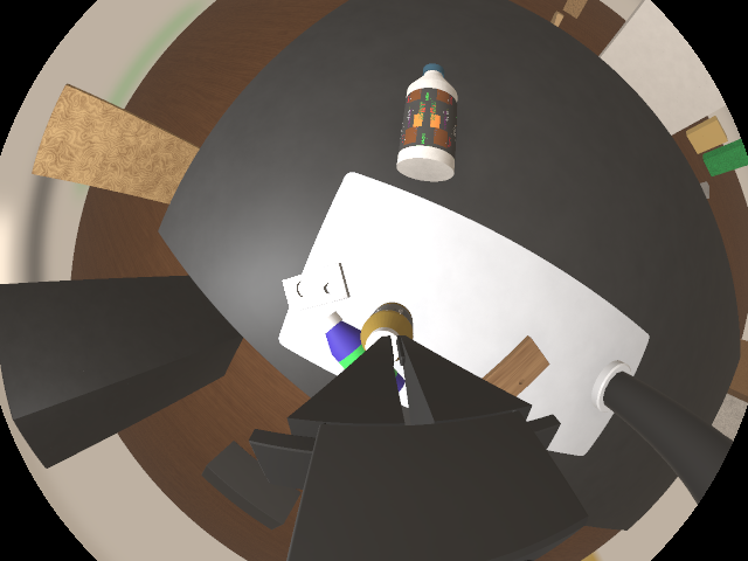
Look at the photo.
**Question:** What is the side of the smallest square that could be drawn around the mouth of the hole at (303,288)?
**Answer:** Approximately 2 centimetres.

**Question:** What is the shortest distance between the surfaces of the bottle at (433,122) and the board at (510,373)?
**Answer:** Approximately 22 centimetres.

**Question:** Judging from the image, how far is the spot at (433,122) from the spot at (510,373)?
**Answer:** Approximately 32 centimetres.

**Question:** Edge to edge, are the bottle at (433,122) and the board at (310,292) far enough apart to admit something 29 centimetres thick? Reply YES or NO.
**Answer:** NO.

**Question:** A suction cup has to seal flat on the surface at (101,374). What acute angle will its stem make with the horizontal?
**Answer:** Approximately 0°.

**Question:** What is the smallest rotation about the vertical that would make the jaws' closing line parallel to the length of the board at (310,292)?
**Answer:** Approximately 16°.

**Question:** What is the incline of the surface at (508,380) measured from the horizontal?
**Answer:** Approximately 0°.

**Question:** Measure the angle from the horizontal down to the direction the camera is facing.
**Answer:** Approximately 81°.

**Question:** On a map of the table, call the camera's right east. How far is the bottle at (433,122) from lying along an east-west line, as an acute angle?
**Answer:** Approximately 81°.

